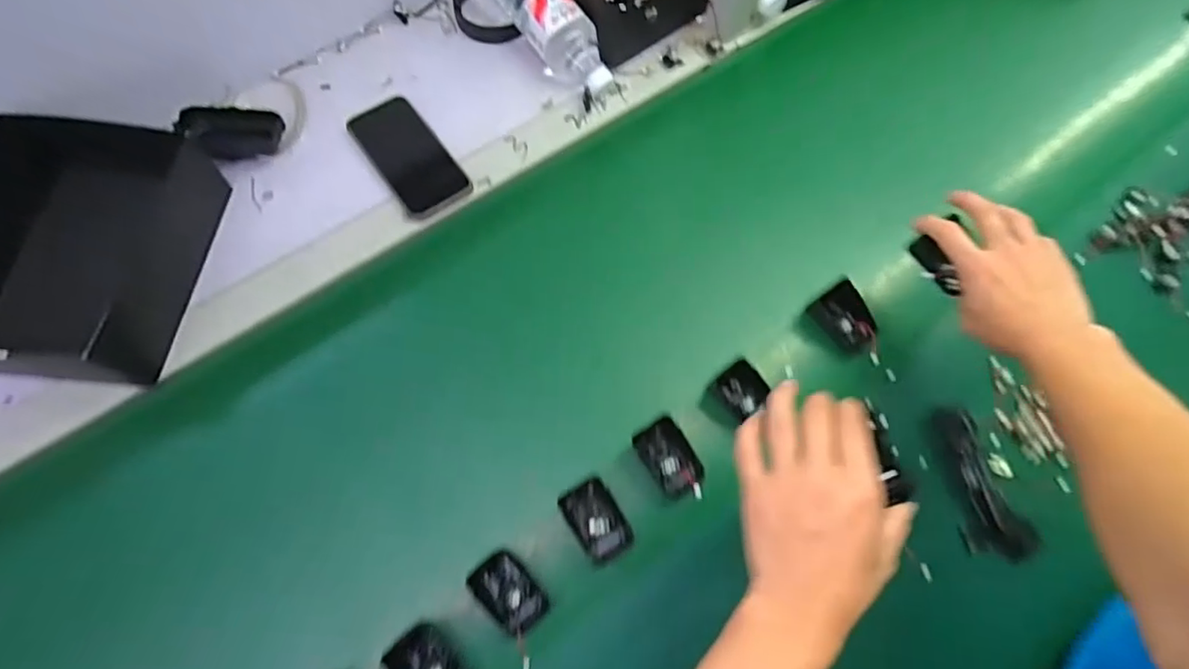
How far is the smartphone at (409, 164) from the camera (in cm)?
65.0
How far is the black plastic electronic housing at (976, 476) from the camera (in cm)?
52.6
